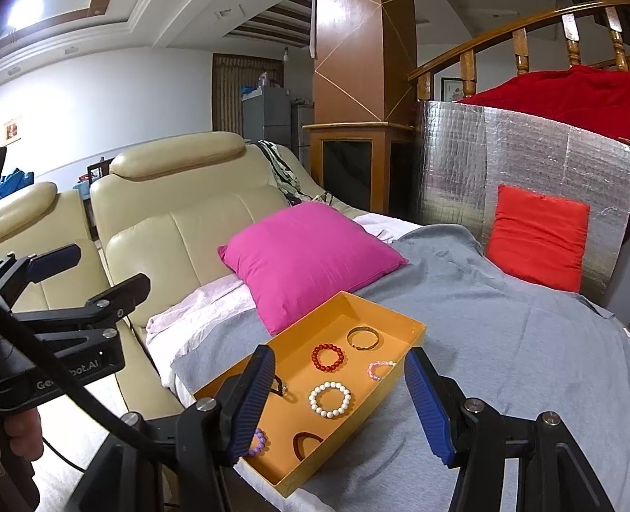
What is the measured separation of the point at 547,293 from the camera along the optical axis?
615 mm

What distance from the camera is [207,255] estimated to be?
2.485 ft

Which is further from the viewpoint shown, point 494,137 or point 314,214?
point 494,137

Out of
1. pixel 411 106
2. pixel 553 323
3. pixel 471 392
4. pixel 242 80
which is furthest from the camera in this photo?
pixel 242 80

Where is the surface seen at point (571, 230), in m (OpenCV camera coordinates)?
(0.936, -0.120, 0.694)

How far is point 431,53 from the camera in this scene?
3.435 m

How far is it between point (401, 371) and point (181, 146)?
908mm

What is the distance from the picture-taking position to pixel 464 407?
6.7cm

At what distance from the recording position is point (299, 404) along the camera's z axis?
38.9 centimetres

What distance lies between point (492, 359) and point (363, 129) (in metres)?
0.971

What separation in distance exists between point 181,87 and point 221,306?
4298 mm

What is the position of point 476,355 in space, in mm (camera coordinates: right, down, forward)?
(305, 186, 437)

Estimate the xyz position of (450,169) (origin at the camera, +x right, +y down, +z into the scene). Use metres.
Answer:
(0.584, -0.390, 1.076)

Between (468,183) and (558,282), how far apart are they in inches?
22.39

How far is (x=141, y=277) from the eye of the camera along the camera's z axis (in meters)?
0.154

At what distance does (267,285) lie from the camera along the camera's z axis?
0.582 meters

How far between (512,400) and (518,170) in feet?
3.078

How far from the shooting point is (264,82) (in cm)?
382.8

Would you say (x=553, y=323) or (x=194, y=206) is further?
(x=194, y=206)

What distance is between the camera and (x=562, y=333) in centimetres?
44.8

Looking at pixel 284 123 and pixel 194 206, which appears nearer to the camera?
pixel 194 206

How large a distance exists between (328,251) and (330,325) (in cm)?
17.6

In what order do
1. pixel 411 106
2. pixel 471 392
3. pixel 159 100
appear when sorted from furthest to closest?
pixel 159 100
pixel 411 106
pixel 471 392
